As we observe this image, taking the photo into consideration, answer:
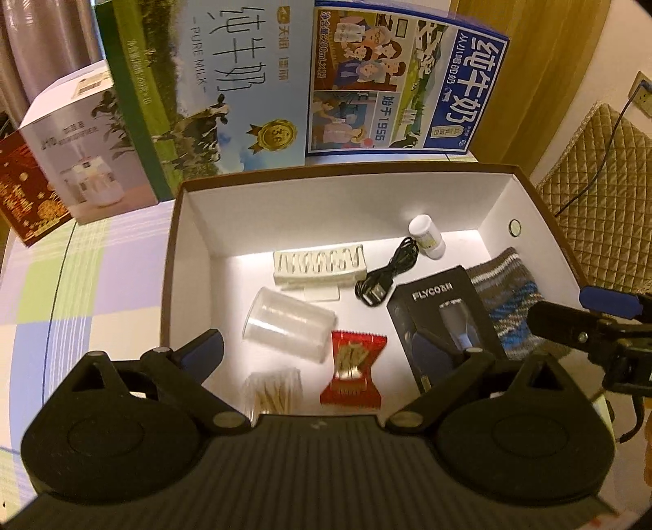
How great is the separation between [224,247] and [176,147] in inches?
5.15

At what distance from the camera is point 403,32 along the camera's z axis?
0.907 feet

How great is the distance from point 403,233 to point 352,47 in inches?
9.13

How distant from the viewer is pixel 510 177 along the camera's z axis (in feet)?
0.926

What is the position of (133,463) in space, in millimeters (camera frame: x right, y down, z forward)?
(-35, 39, 40)

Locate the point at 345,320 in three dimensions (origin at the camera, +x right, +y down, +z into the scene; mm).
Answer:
(27, 60, 293)

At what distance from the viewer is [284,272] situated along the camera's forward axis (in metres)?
0.270

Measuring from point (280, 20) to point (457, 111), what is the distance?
296mm

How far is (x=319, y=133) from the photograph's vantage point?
0.394 meters

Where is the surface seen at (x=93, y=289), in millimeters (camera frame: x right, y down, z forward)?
(-269, 37, 290)

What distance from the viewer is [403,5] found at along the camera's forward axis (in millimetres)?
268

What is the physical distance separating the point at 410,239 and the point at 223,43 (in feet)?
0.925

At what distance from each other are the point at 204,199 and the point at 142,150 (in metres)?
0.132

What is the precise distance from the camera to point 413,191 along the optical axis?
28.2 centimetres

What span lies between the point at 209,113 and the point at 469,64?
342 millimetres

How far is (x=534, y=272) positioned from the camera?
0.879ft

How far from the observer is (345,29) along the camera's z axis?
269 millimetres

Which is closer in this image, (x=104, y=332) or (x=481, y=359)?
(x=481, y=359)

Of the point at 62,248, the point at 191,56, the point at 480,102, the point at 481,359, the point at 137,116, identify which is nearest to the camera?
the point at 481,359

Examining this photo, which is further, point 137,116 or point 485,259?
point 485,259

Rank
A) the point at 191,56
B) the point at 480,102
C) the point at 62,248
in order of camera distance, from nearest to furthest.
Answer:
the point at 191,56, the point at 62,248, the point at 480,102

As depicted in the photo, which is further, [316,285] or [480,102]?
[480,102]

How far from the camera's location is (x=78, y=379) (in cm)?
6.3
